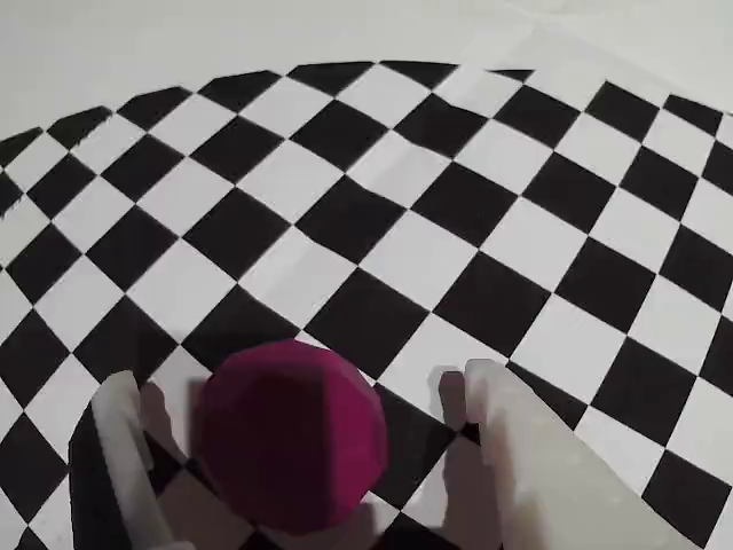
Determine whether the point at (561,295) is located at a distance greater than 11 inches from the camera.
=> no
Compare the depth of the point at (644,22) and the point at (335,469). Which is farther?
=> the point at (644,22)
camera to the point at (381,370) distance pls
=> 5.1 inches
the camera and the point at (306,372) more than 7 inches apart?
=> no
